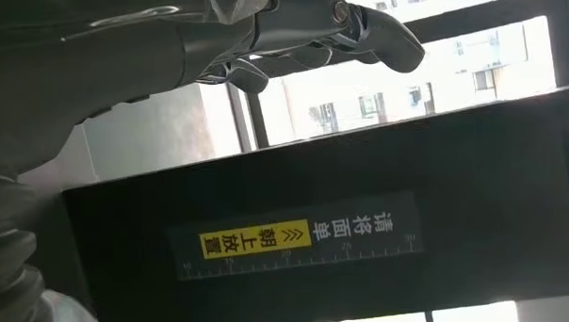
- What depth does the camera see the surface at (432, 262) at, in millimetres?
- 202 mm
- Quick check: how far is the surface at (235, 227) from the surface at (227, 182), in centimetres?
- 2.6 cm
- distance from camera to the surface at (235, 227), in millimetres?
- 234 mm
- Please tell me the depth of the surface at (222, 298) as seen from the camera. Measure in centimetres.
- 24.4 cm
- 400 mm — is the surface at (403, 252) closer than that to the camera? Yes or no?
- yes
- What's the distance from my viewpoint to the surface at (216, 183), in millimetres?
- 234 mm
